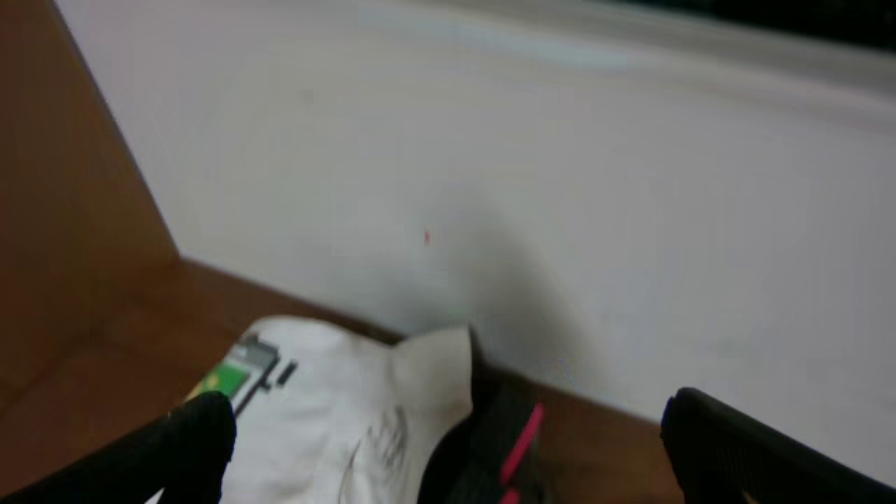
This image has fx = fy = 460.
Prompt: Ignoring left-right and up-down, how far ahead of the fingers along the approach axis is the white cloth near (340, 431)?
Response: About 7.1 inches.

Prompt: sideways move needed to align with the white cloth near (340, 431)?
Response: Left by 3.3 inches.

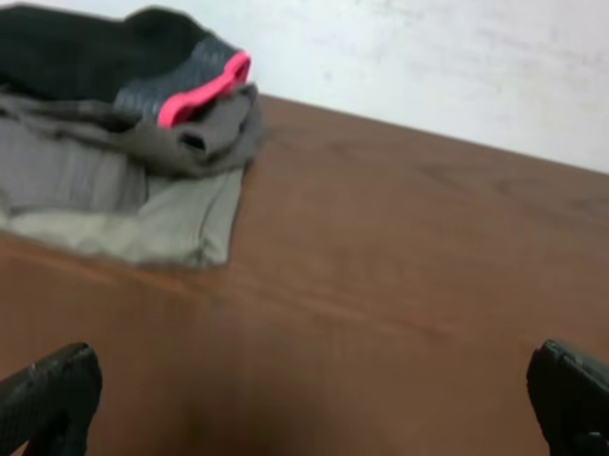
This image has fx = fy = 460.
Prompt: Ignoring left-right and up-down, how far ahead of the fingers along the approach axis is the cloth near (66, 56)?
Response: About 11.9 inches.

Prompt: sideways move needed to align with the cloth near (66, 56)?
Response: Left by 7.8 inches.

